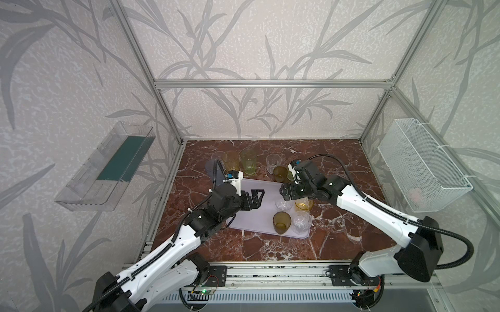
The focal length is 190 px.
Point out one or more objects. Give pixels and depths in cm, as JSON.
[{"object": "clear cup behind blue", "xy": [222, 155], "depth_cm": 105.0}, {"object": "tall green plastic cup", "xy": [249, 169], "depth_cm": 101.4}]
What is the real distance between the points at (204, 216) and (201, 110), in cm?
73.8
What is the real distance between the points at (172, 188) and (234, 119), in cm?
52.6
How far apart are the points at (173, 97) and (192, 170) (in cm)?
41.4
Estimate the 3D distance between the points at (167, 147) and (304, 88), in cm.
85.8
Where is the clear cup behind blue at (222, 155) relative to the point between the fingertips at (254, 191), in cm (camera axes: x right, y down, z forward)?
-18.7, -14.5, 28.5
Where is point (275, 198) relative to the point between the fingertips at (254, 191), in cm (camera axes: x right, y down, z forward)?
9.3, 5.1, 11.6
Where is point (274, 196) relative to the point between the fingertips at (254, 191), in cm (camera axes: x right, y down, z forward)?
8.8, 4.6, 12.2
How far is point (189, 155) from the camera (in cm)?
116.5
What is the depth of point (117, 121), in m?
0.76
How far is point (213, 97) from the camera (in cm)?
104.8
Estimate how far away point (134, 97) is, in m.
0.86
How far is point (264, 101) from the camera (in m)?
1.07
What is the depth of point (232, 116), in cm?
114.9
